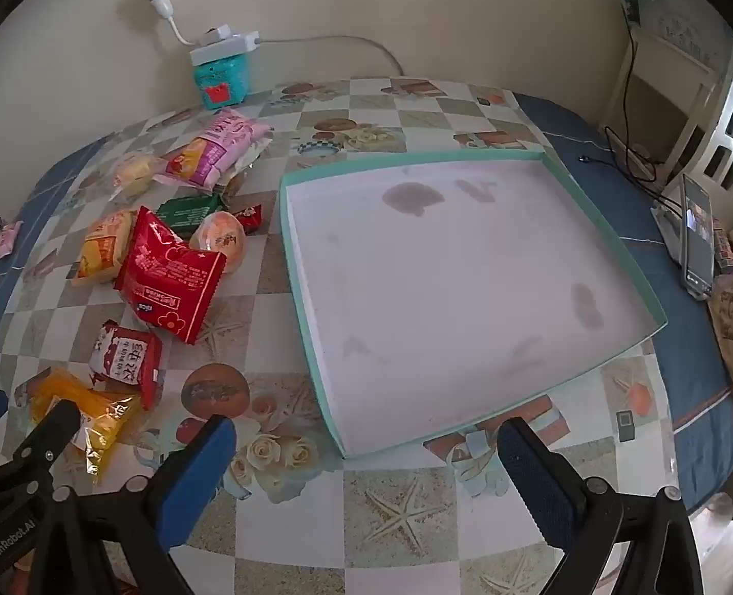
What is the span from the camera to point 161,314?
0.178 meters

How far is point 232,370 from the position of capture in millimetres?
195

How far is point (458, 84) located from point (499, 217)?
1.162 ft

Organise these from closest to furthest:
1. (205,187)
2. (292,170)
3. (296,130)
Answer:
(205,187) < (292,170) < (296,130)

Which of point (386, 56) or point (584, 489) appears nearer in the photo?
point (584, 489)

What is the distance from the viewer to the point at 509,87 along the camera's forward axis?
18.49 inches

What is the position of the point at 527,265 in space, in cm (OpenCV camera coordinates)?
(13.5, -3.0, 24.0)

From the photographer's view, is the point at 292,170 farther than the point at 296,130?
No

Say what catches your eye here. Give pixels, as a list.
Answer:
- phone (696, 241)
- shallow teal box lid (302, 282)

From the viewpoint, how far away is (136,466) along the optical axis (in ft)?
0.498

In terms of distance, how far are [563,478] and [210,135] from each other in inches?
12.56

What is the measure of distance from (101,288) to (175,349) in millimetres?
138

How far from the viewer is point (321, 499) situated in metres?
0.152

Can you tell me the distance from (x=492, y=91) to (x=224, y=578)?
698mm

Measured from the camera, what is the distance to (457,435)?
0.173m

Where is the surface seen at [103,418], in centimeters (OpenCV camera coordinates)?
(-17.5, 7.5, 14.2)

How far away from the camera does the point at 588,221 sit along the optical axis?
0.261m

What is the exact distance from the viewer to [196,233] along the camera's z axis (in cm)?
20.4
